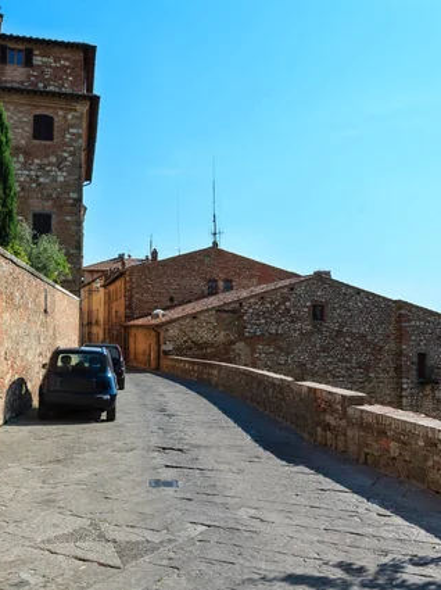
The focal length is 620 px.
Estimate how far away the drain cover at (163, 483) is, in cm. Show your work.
Edge pixels: (148, 483), (178, 483)
Actual size ≈ 31.4 cm
Apparent size = 178 − 148 = 30 px
Distance from the camera = focal length × actual size ÷ apparent size = 620 × 31.4 ÷ 30 = 648.9 cm
